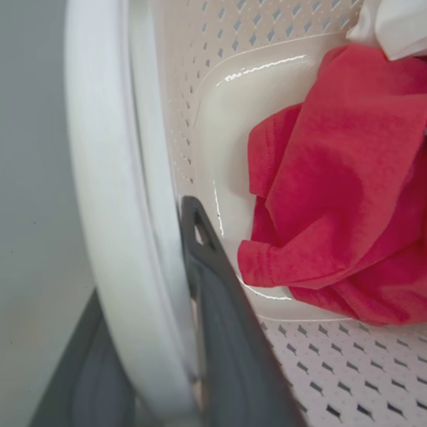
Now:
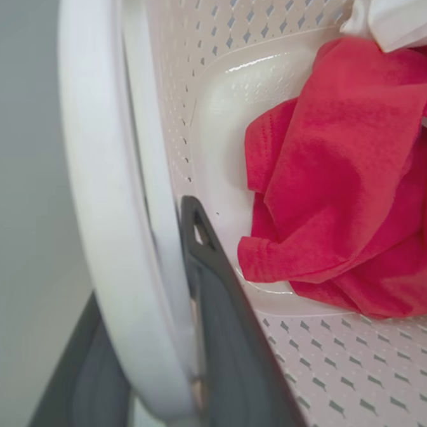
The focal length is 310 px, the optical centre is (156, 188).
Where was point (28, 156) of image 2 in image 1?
[54, 54]
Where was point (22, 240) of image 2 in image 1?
[49, 100]
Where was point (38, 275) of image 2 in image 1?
[57, 119]
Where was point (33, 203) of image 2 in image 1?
[56, 80]
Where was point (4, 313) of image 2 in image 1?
[36, 140]
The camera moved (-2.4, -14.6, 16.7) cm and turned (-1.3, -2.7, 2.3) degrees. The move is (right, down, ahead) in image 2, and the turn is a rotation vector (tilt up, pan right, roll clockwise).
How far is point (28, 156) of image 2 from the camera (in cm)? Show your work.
In image 1: (54, 54)
Lens distortion: small
Corrected for the turn = (54, 54) rotated by (1.3, 2.7, -2.3) degrees = (64, 52)
Parallax in y = 52 - 156 = -104 px
Pixels from centre = 52 - 188 = -136 px
Depth = (focal length * move down - pixels from centre * move ahead) / parallax = (310 * (-14.6) - (-136) * 16.7) / (-104) = (-4526 - (-2271.2)) / (-104) = -2254.8 / (-104) = 21.7 cm
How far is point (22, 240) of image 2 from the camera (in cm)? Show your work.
In image 1: (49, 100)
Lens distortion: small
Corrected for the turn = (49, 100) rotated by (1.3, 2.7, -2.3) degrees = (61, 98)
Parallax in y = 98 - 240 = -142 px
Pixels from centre = 98 - 188 = -90 px
Depth = (focal length * move down - pixels from centre * move ahead) / parallax = (310 * (-14.6) - (-90) * 16.7) / (-142) = (-4526 - (-1503)) / (-142) = -3023 / (-142) = 21.3 cm
